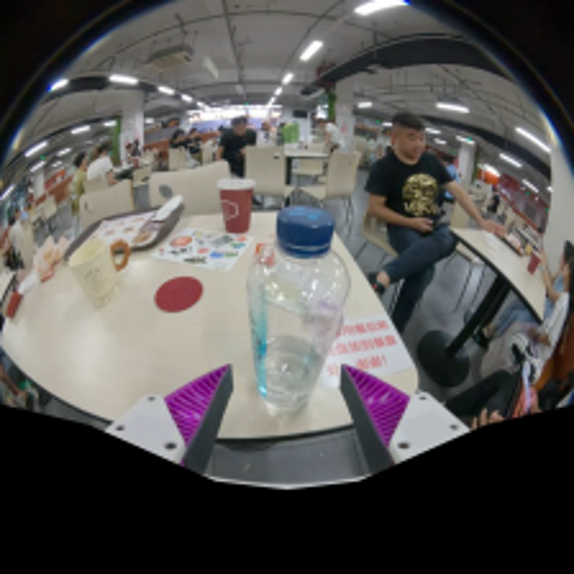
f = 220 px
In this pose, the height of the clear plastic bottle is 20.5 centimeters.
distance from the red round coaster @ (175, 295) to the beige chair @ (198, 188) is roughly 62.0 centimeters
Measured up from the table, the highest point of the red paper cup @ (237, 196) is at 11.9 centimeters.
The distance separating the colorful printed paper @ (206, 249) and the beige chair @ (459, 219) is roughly 194.8 centimeters.
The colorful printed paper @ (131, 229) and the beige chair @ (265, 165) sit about 139.0 centimeters from each other.
